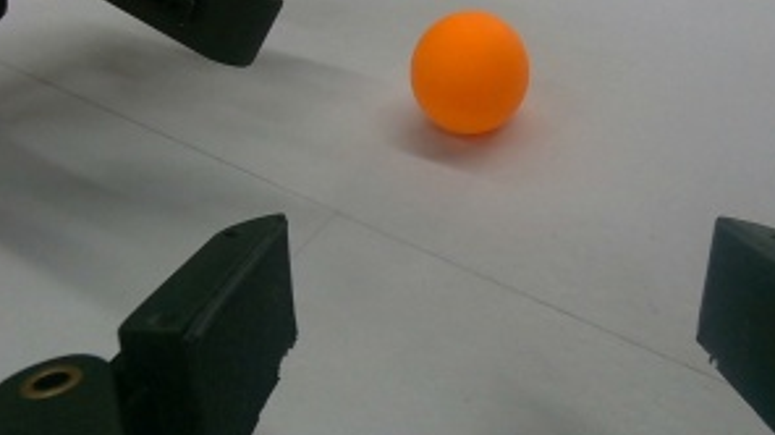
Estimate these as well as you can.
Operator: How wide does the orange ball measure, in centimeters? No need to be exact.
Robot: 4 centimetres
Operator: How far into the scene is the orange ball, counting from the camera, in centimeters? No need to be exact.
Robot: 18 centimetres
